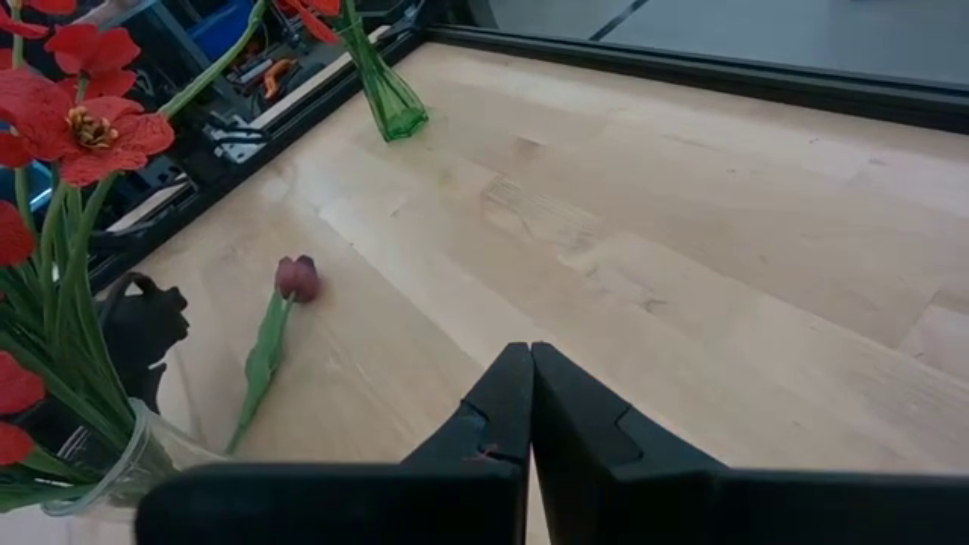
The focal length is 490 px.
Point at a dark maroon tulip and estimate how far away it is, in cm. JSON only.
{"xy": [297, 279], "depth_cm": 42.7}
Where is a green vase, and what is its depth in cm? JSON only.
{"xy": [398, 111], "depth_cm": 55.5}
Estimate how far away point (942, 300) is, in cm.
24.0
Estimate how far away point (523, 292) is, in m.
0.349
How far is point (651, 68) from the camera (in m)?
0.450
